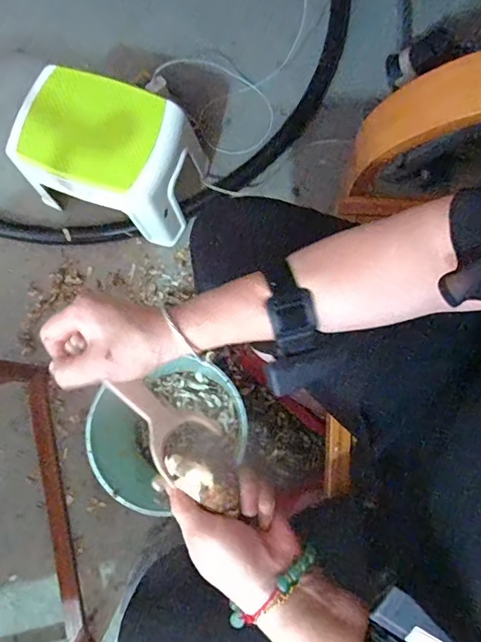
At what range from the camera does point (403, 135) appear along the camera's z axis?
49.2 centimetres

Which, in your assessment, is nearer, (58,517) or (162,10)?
(58,517)

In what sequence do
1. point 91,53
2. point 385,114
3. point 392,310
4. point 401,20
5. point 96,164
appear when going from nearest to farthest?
point 392,310
point 385,114
point 96,164
point 401,20
point 91,53

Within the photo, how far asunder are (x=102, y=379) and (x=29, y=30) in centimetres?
111.3

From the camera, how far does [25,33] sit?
1110 mm

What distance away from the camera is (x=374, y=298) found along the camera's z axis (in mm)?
361

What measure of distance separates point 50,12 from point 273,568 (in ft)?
4.200

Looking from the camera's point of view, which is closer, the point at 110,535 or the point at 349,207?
the point at 349,207

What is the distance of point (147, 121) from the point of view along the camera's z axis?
81.4 centimetres

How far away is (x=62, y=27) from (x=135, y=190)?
601 mm

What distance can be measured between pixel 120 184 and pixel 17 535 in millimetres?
675

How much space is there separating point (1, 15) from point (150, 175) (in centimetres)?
65.9

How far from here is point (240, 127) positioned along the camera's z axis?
1048mm

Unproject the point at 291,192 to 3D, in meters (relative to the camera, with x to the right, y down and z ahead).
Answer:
(0.110, -0.278, 1.015)

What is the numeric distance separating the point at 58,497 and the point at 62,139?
630mm

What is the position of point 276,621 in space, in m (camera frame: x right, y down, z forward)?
(0.025, 0.206, 0.321)

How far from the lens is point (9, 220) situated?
101.6cm

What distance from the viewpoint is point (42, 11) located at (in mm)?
1110

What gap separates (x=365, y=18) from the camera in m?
1.007

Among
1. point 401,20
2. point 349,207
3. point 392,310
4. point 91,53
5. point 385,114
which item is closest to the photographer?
point 392,310

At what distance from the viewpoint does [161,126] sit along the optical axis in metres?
0.814

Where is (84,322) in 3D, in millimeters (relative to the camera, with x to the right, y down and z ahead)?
(-120, 1, 361)
